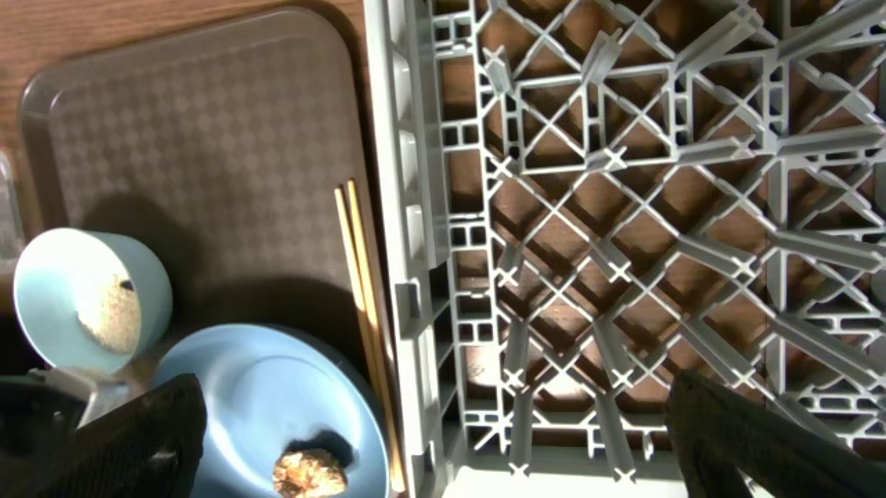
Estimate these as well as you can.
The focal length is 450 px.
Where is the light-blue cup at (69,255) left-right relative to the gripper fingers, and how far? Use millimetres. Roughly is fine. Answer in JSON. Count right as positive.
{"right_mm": -298}
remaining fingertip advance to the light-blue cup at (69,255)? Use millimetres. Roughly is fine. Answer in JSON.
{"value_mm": 248}
